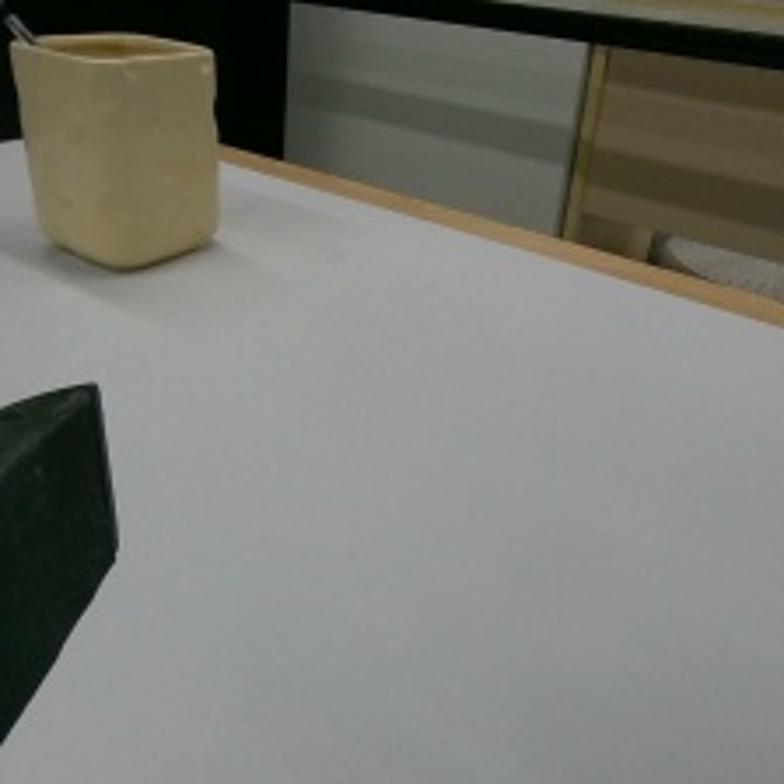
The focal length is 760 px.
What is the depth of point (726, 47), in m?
1.03
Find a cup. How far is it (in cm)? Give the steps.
Position in the image: (120, 145)
Opposite edges: (30, 154), (215, 146)
Apparent span = √((215 − 30)² + (154 − 146)²) = 185 px
Actual span ≈ 9.5 cm
Distance = focal length × actual span ÷ apparent span = 760 × 9.5 ÷ 185 = 39.0 cm
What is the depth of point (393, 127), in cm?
169.8
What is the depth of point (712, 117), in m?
1.37
